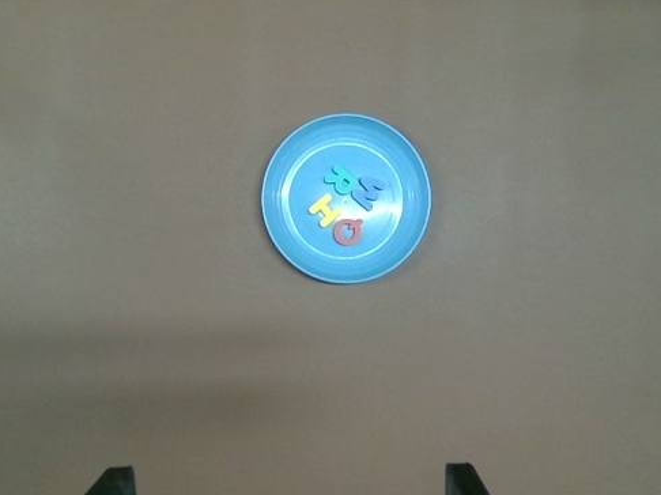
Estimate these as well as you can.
Q: How far is the point at (x=309, y=123) located from the blue plate seen at (x=295, y=216)?
A: Approximately 114 millimeters.
Q: quick q: the point at (x=554, y=414) under 380 millimeters from the cam? Yes or no?
A: no
Q: What's the depth of the point at (x=350, y=488) in this frame?
A: 627 millimeters or so.
Q: Distance of the blue plate seen at (x=295, y=216) from the lens?
A: The depth is 629 millimeters.
Q: Work out how far the point at (x=42, y=490) is from the camera's viewpoint.
A: Close to 617 millimeters.
Q: Estimate how far the point at (x=554, y=414) lies from the point at (x=42, y=490) in the physical scene.
A: Around 634 millimeters, point to point.
